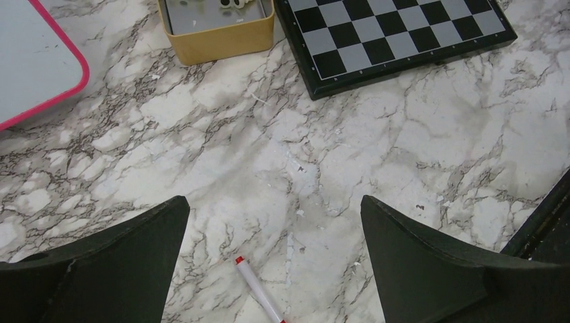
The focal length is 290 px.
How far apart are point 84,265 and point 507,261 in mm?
102

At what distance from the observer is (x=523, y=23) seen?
1.290 feet

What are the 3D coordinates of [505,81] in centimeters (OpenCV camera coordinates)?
(27.7, -10.6, 36.7)

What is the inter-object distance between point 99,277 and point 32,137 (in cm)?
31.6

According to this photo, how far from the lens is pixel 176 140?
313 millimetres

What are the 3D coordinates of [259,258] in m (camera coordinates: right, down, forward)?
(-0.028, 0.093, 0.290)

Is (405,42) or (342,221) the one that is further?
(405,42)

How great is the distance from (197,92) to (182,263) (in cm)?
18.4

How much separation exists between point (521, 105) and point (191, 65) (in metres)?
0.407

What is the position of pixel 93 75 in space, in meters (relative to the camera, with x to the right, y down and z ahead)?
(-0.218, -0.100, 0.323)

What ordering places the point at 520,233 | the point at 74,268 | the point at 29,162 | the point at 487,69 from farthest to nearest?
the point at 487,69, the point at 520,233, the point at 29,162, the point at 74,268

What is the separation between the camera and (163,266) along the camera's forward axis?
0.386ft

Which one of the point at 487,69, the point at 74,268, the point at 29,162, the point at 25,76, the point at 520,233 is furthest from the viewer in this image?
the point at 487,69

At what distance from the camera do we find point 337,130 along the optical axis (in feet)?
1.086

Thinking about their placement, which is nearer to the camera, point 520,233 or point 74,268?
point 74,268

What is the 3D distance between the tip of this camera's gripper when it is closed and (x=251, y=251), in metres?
0.160

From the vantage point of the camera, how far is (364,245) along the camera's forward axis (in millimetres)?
302

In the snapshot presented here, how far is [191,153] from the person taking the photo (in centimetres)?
31.0

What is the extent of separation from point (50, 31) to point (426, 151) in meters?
0.392

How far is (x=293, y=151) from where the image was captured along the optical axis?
12.62 inches

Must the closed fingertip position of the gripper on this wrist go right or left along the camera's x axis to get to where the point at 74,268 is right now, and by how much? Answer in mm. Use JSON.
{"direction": "left", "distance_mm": 44}

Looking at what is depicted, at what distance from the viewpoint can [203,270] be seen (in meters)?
0.282

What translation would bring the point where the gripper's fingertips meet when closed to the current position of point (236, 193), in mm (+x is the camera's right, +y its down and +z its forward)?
(-46, 11, 155)

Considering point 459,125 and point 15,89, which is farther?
point 459,125

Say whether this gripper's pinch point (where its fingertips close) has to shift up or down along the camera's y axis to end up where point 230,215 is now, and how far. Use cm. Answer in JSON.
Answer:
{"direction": "down", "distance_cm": 3.3}

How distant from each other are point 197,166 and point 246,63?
0.134 metres

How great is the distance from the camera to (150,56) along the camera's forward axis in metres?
0.334
